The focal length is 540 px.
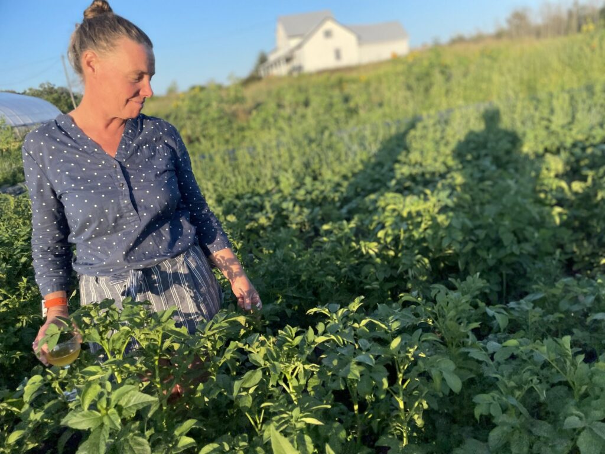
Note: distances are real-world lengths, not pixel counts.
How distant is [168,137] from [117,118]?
202 millimetres

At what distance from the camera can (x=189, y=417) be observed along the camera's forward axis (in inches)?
64.6

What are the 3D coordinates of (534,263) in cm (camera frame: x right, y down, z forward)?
(146, 23, 336)

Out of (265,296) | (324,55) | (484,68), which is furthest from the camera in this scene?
(324,55)

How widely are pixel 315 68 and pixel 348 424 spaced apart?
49.6m

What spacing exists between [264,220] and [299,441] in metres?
2.92

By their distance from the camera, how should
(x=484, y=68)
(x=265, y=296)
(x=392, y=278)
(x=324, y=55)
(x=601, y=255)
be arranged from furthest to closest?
(x=324, y=55) > (x=484, y=68) > (x=601, y=255) > (x=392, y=278) > (x=265, y=296)

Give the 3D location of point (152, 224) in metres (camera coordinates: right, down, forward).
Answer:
(-0.52, -0.01, 1.84)

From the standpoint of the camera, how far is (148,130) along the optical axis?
1.89 metres

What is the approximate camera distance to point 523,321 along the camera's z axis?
2.35 meters

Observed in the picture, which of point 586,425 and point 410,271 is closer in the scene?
point 586,425

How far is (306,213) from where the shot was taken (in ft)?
13.9

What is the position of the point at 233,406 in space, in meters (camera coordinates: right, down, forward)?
(-0.22, 0.57, 1.72)

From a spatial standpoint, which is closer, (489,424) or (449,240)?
(489,424)

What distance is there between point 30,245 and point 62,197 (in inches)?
44.8

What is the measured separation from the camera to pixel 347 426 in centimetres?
179

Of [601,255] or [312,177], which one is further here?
[312,177]

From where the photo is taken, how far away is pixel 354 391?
68.4 inches

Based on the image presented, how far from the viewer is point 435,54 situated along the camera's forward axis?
14.2m

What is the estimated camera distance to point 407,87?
1371 cm

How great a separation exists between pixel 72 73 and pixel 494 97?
1139 cm

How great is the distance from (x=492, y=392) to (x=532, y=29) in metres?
21.7

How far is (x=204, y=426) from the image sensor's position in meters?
1.66
